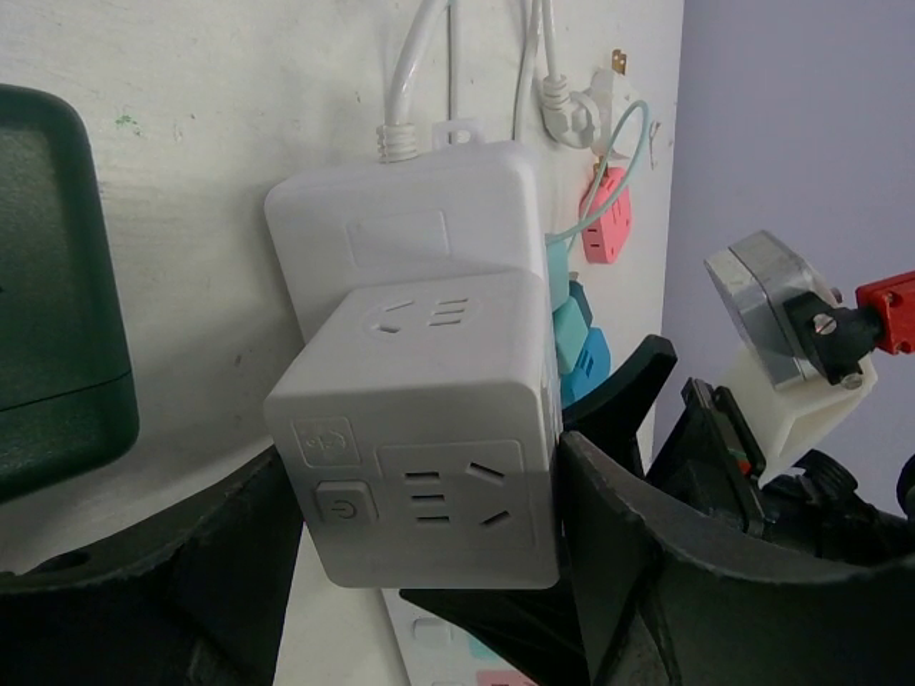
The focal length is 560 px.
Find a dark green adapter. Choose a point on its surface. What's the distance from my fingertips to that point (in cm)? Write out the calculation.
Where the fingertips would meet: at (435, 439), depth ≈ 14.8 cm
Dark green adapter: at (67, 400), depth ≈ 8.0 cm
Forward = object depth − fingertip depth = 8.0 − 14.8 = -6.8 cm
Right of the fingertips ≈ -5.0 cm
Down from the fingertips ≈ -1.7 cm
Straight-line distance = √(forward² + right² + down²) = √((-6.8)² + (-5.0)² + (-1.7)²) = 8.6 cm
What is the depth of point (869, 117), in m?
0.56
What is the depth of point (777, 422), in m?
0.18
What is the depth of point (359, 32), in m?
0.20
